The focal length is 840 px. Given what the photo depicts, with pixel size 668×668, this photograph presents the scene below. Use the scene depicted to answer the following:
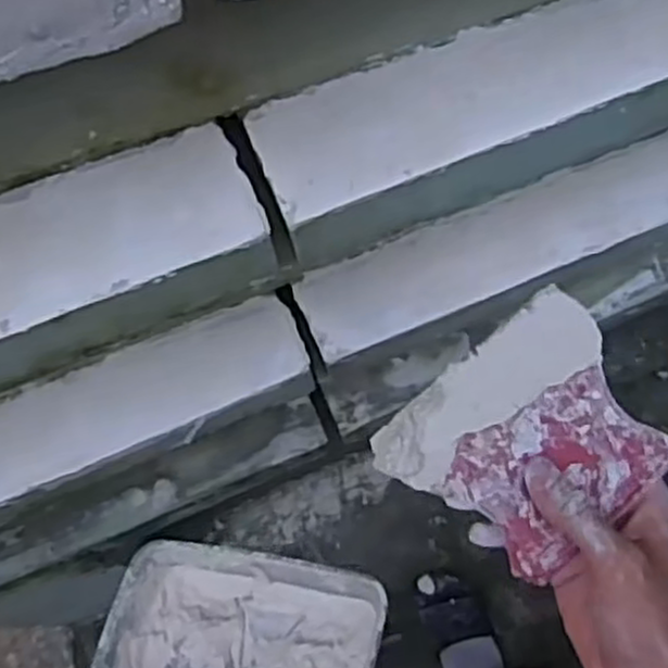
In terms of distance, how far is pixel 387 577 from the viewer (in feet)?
4.917

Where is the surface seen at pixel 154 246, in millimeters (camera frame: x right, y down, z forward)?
(-109, -54, 535)

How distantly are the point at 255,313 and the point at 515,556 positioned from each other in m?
0.476

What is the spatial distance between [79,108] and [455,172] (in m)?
0.237

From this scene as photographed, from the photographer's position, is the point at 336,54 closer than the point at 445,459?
No

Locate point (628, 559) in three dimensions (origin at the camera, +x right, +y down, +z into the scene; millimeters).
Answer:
(132, 102, 361)

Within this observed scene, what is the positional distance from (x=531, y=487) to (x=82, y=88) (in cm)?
32.9

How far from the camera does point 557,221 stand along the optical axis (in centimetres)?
83.2

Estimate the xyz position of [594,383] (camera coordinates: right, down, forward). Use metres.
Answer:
(0.131, 0.025, 0.408)

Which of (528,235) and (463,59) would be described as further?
(528,235)

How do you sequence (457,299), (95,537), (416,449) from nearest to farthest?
(416,449)
(457,299)
(95,537)

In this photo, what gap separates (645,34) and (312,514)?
1.133 m

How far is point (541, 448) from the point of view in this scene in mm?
403

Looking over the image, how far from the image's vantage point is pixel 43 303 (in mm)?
526

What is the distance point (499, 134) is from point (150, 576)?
0.375 m

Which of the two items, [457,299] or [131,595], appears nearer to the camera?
[131,595]

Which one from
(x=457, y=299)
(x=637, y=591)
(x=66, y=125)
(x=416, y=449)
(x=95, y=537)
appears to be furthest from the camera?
(x=95, y=537)

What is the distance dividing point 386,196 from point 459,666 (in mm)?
1076

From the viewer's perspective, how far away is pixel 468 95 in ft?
1.820

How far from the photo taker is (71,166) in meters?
0.550

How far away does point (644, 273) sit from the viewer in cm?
111.2

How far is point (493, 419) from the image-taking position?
0.407m

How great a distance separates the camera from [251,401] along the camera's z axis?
0.820 metres
